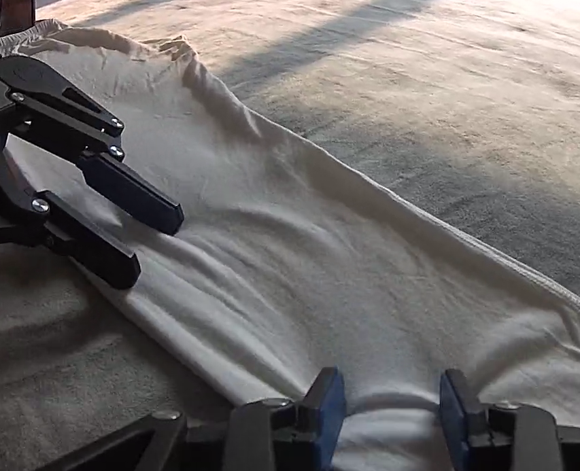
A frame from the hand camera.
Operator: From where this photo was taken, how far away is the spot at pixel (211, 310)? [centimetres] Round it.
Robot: 19 cm
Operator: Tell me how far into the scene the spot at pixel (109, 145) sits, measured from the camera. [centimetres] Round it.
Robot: 24 cm
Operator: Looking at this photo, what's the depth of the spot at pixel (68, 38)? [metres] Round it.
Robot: 0.52 m
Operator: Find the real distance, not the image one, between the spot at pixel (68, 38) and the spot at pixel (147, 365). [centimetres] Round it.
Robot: 49 cm
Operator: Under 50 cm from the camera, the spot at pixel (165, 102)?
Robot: Yes
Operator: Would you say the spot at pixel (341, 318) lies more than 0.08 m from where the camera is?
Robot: Yes
